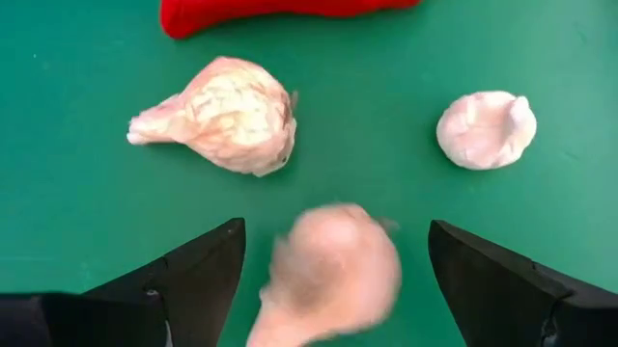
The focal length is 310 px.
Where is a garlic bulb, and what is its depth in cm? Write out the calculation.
Position in the image: (228, 117)
Edges: (205, 156), (232, 58)
Apparent size = √((232 - 205)² + (156 - 58)²) = 102 px
Physical size ≈ 3.8 cm
Distance = focal length × physical size / apparent size = 310 × 3.8 / 102 = 11.5 cm
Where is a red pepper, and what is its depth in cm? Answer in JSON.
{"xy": [177, 22], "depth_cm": 14.4}
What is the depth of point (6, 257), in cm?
13.1
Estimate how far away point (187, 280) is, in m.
0.065
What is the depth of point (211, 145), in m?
0.110
